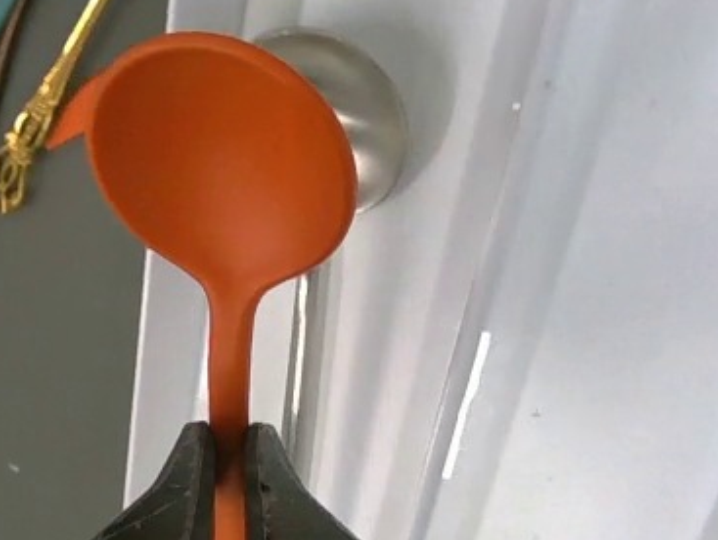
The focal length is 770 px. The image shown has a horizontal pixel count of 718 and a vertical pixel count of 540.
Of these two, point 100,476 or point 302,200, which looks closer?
point 302,200

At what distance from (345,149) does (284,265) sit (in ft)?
0.069

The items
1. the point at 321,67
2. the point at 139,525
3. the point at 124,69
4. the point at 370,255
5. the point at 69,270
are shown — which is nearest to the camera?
the point at 139,525

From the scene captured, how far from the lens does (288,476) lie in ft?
0.358

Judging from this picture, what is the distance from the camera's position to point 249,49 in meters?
0.109

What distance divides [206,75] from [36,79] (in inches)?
6.01

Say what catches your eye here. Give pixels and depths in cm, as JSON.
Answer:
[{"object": "silver spoon", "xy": [368, 112], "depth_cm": 17.9}]

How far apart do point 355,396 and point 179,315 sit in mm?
56

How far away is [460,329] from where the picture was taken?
210 mm

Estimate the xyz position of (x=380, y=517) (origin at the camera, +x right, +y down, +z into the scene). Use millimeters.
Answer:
(6, 75, 230)

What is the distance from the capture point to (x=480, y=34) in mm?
192

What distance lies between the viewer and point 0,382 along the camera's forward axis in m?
0.268

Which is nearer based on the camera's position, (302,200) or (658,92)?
(302,200)

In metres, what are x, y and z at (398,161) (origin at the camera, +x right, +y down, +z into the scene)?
(0.009, -0.026, 0.188)

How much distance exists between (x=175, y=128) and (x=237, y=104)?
1.0 centimetres

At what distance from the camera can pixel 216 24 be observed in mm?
190

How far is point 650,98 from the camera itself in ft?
0.610

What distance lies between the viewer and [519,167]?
0.645 feet
